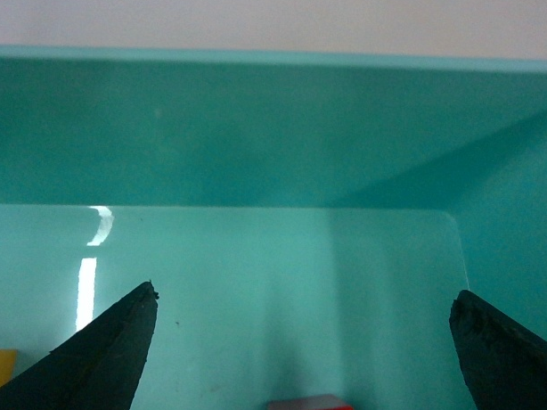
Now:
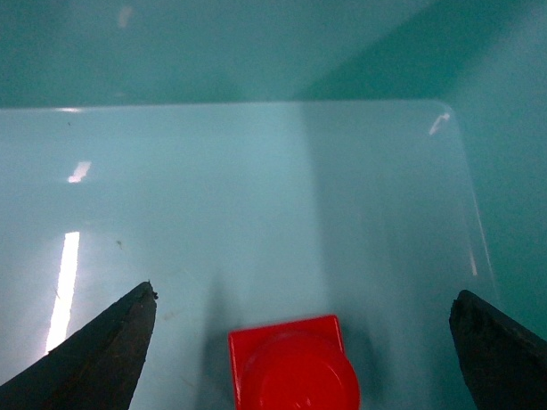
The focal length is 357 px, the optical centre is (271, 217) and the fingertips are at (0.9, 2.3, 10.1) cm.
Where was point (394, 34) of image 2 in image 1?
[408, 172]
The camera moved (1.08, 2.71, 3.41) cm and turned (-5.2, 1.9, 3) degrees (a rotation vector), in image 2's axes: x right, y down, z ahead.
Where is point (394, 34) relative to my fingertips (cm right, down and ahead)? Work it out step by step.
Same point in image 1: (408, 172)
Lens distortion: small
With the camera's turn undone = (408, 172) rotated by (5.2, -1.9, -3) degrees = (393, 132)
Parallax in y = 132 - 34 = 98 px
Pixels from centre = 132 - 217 = -85 px
Depth = (focal length * move down - pixels from centre * move ahead) / parallax = (357 * 2.71 - (-85) * 3.41) / 98 = (967.47 - (-289.85)) / 98 = 1257.32 / 98 = 12.8 cm
Right of the camera = (x - centre x) * depth / focal length = (394 - 271) * 12.8 / 357 = 4.4 cm
Down from the camera = (y - centre y) * depth / focal length = (34 - 217) * 12.8 / 357 = -6.6 cm
From the fingertips = (right, down, depth) - fingertips = (4.4, -6.6, 12.8) - (0.9, 2.3, 10.1) = (3.5, -8.9, 2.7) cm
If I closed now, would that point be between the fingertips? no
